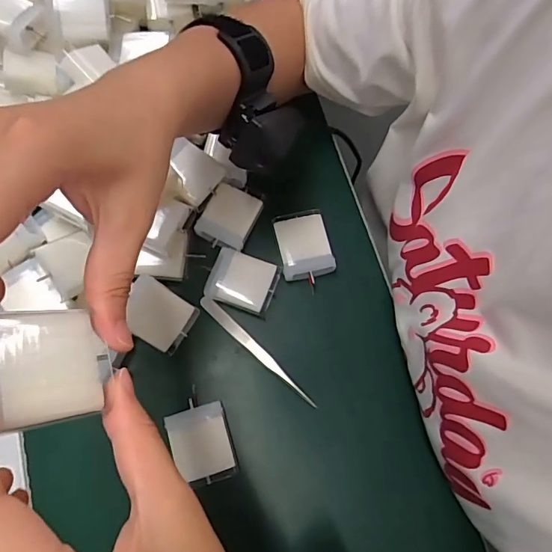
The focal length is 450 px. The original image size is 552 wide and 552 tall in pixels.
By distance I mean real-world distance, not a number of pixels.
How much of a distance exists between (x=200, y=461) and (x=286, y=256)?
0.530 feet

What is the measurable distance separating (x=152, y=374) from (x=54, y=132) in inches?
8.53

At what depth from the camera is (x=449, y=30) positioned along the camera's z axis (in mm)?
242

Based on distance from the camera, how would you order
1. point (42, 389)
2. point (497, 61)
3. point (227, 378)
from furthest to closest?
point (227, 378) → point (497, 61) → point (42, 389)

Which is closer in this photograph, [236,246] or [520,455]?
[520,455]

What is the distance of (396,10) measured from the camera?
262mm

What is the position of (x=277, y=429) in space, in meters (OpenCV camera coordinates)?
(0.001, 0.116, 0.338)

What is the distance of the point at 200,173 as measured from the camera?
0.351m

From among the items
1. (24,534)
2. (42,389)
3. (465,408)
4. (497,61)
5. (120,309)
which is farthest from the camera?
(465,408)

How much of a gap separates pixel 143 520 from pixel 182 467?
166 millimetres

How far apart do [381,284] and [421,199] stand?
0.076 m

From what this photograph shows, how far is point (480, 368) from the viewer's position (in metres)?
0.246

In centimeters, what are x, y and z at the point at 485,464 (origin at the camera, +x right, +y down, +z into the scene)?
(11.9, 10.7, 25.4)

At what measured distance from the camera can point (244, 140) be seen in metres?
0.284

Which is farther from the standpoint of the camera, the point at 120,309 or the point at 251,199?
the point at 251,199

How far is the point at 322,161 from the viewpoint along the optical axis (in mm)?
390

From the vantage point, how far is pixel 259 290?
34.8 centimetres

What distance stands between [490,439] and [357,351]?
121mm

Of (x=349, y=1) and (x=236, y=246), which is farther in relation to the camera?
(x=236, y=246)

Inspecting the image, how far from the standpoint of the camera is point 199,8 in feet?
1.291

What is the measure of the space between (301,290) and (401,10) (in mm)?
203

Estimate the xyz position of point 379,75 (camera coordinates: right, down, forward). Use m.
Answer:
(0.067, -0.131, 0.292)

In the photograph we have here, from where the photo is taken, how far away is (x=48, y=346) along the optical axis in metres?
0.164
